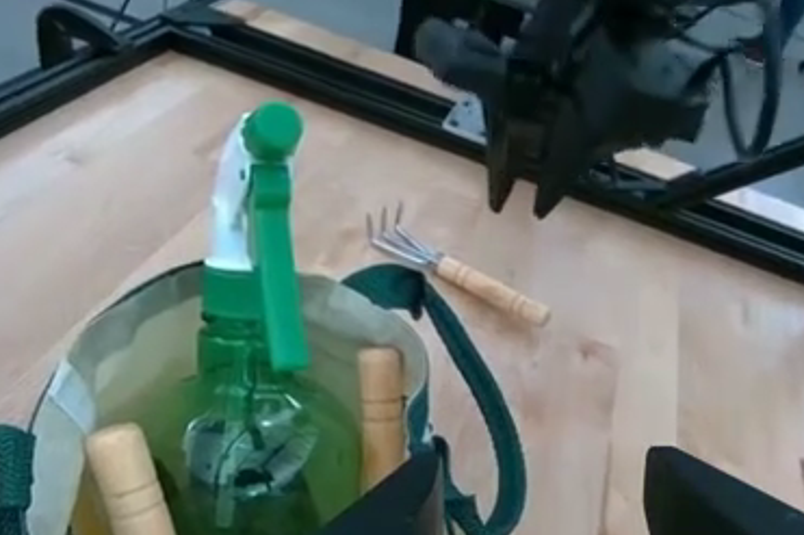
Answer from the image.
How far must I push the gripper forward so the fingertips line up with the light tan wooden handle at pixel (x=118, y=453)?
About 98 mm.
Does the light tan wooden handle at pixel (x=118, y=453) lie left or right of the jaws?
Pretty sure it's left.
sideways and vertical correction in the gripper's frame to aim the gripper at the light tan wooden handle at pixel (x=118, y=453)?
Go 122 mm to the left and 50 mm down.
